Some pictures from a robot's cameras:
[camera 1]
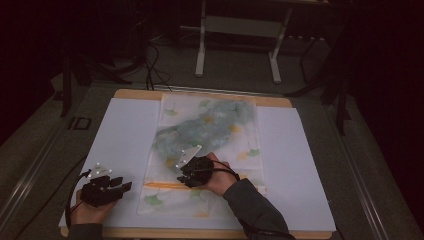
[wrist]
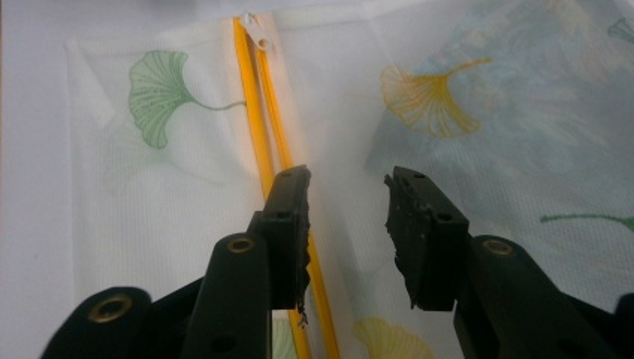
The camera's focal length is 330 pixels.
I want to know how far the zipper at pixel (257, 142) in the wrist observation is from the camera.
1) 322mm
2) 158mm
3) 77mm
2)
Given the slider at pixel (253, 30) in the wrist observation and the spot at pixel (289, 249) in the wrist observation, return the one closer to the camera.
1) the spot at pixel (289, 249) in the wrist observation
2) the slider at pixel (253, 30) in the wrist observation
1)
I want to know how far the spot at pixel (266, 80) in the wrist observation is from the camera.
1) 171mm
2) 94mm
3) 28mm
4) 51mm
1)
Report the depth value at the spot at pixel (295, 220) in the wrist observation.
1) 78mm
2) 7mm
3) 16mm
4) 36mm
1)
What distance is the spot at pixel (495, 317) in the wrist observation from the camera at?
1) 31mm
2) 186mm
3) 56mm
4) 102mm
3)
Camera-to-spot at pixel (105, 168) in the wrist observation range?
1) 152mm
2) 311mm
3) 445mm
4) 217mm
1)
